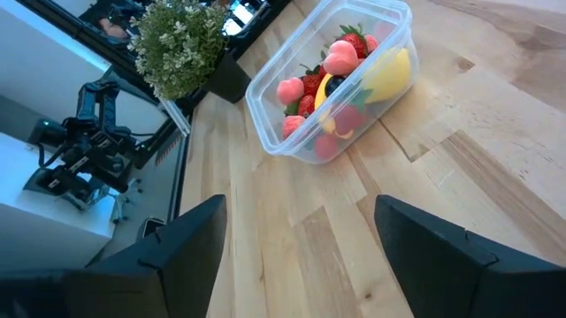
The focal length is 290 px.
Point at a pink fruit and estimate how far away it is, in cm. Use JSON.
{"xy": [292, 87], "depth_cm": 34.7}
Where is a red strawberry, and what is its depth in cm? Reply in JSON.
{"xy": [307, 101], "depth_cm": 33.5}
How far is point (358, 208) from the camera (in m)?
0.25
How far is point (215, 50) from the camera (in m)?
0.50
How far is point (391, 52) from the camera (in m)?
0.23
